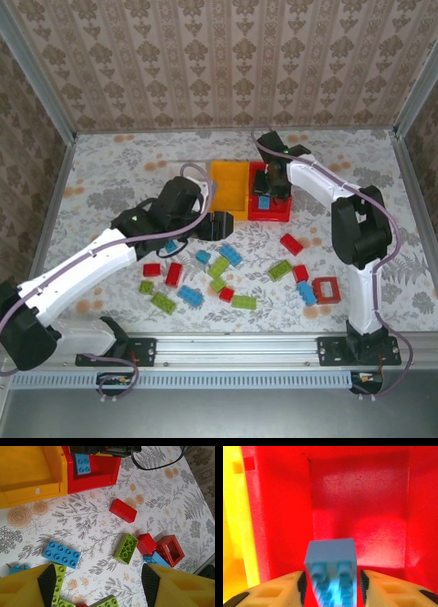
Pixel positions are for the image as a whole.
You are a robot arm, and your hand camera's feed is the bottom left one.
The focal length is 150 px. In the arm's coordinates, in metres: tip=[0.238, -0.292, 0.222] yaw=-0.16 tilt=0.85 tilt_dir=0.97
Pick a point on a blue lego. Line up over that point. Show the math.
Blue lego: at (61, 554)
Where the gripper would land: (50, 565)
Offset right in the picture: about 0.015 m
Offset up in the picture: about 0.019 m
Picture right, in the arm's axes = (cos(yaw), sin(yaw)) = (cos(-0.16), sin(-0.16)) = (0.987, -0.159)
Picture up, in the arm's axes = (-sin(yaw), cos(yaw)) = (0.159, 0.987)
Move = offset right * picture right + offset up * picture up = 0.015 * (0.987, -0.159) + 0.019 * (0.159, 0.987) = (0.018, 0.016) m
Target = tip + move = (0.238, -0.292) + (0.018, 0.016) = (0.256, -0.276) m
Distance to move = sqrt(0.018^2 + 0.016^2) = 0.024 m
Lined up to begin with (within 0.02 m)? 0.024 >= 0.02, so no
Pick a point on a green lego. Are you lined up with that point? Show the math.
Green lego: at (126, 548)
Where the gripper would land: (50, 565)
Offset right in the picture: about 0.165 m
Offset up in the picture: about 0.035 m
Picture right, in the arm's axes = (cos(yaw), sin(yaw)) = (cos(-0.16), sin(-0.16)) = (0.987, -0.159)
Picture up, in the arm's axes = (-sin(yaw), cos(yaw)) = (0.159, 0.987)
Move = offset right * picture right + offset up * picture up = 0.165 * (0.987, -0.159) + 0.035 * (0.159, 0.987) = (0.168, 0.008) m
Target = tip + move = (0.238, -0.292) + (0.168, 0.008) = (0.406, -0.284) m
Distance to move = sqrt(0.168^2 + 0.008^2) = 0.168 m
Lined up (within 0.02 m)? 0.168 >= 0.02, so no
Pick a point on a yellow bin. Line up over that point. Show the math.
Yellow bin: at (31, 491)
Where the gripper would land: (50, 565)
Offset right in the picture: about -0.048 m
Offset up in the picture: about 0.121 m
Picture right, in the arm's axes = (cos(yaw), sin(yaw)) = (cos(-0.16), sin(-0.16)) = (0.987, -0.159)
Picture up, in the arm's axes = (-sin(yaw), cos(yaw)) = (0.159, 0.987)
Move = offset right * picture right + offset up * picture up = -0.048 * (0.987, -0.159) + 0.121 * (0.159, 0.987) = (-0.028, 0.127) m
Target = tip + move = (0.238, -0.292) + (-0.028, 0.127) = (0.210, -0.165) m
Distance to move = sqrt((-0.028)^2 + 0.127^2) = 0.130 m
Lined up to begin with (within 0.02 m)? 0.130 >= 0.02, so no
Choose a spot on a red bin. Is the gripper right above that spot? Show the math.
Red bin: at (95, 479)
Where the gripper would land: (50, 565)
Offset right in the picture: about 0.069 m
Offset up in the picture: about 0.170 m
Picture right, in the arm's axes = (cos(yaw), sin(yaw)) = (cos(-0.16), sin(-0.16)) = (0.987, -0.159)
Picture up, in the arm's axes = (-sin(yaw), cos(yaw)) = (0.159, 0.987)
Move = offset right * picture right + offset up * picture up = 0.069 * (0.987, -0.159) + 0.170 * (0.159, 0.987) = (0.095, 0.157) m
Target = tip + move = (0.238, -0.292) + (0.095, 0.157) = (0.333, -0.135) m
Distance to move = sqrt(0.095^2 + 0.157^2) = 0.184 m
Lined up (within 0.02 m)? 0.184 >= 0.02, so no
